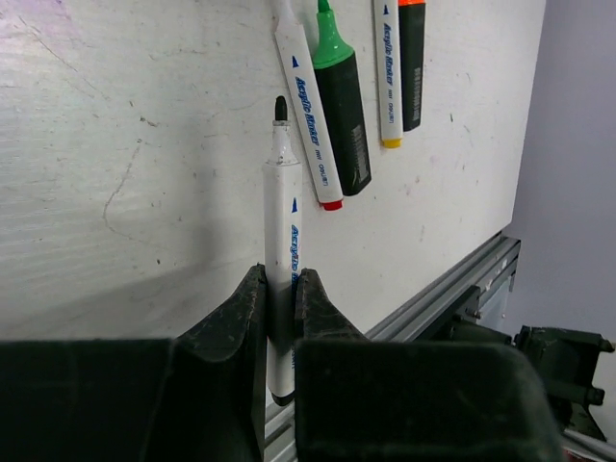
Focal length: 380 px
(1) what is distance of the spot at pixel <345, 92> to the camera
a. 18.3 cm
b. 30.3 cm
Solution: a
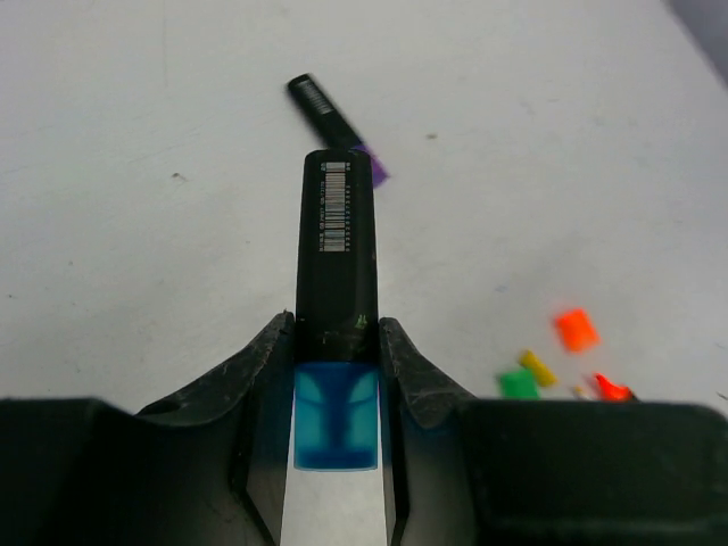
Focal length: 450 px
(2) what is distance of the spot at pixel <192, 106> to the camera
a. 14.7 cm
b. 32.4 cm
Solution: b
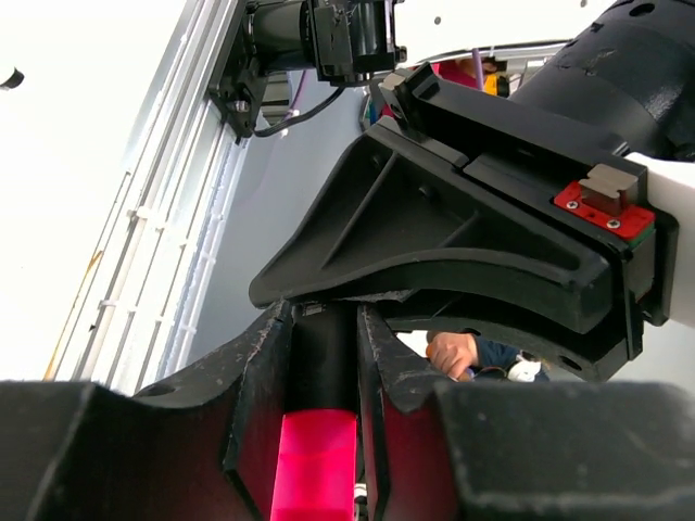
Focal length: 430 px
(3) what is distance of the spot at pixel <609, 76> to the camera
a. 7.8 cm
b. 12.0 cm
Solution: b
